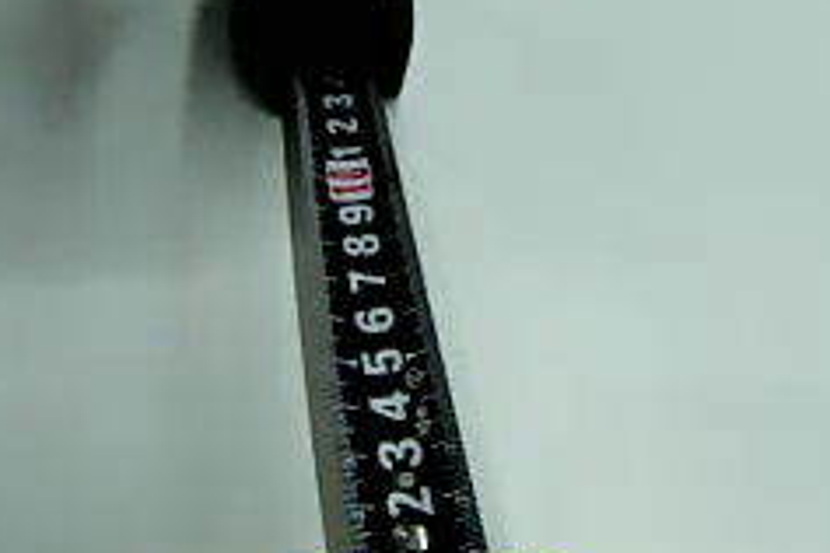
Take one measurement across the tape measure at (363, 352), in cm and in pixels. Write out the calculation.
True span ≈ 2.4 cm
Opposite edges: (311, 366), (433, 336)
Span in pixels = √((433 - 311)² + (366 - 336)²) = 126 px
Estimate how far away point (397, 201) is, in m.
0.17
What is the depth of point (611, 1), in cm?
24.9
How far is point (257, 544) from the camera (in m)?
0.13
